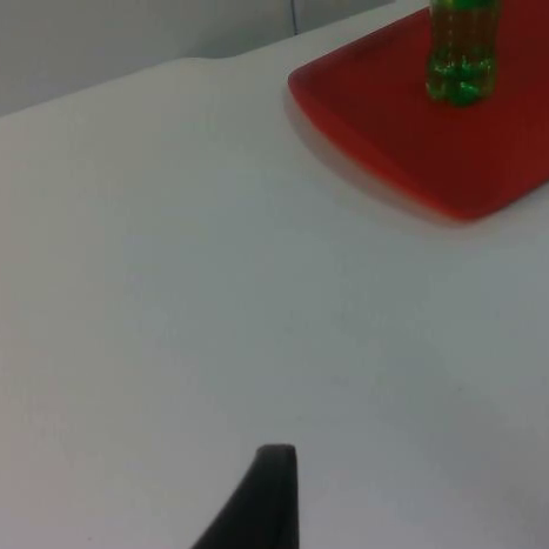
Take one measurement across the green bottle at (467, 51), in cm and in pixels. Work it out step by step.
True size ≈ 5.3 cm
Endpoints: (431, 50), (494, 53)
Size in pixels = √((494 - 431)² + (53 - 50)²) = 63 px
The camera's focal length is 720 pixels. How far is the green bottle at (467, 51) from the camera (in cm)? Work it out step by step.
Depth = focal length · true size / size in pixels = 720 · 5.3 / 63 = 60.6 cm
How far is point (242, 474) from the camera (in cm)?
10.3
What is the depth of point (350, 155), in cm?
59.0
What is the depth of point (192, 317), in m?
0.519
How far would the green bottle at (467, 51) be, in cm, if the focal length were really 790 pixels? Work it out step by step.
Depth = focal length · true size / size in pixels = 790 · 5.3 / 63 = 66.5 cm
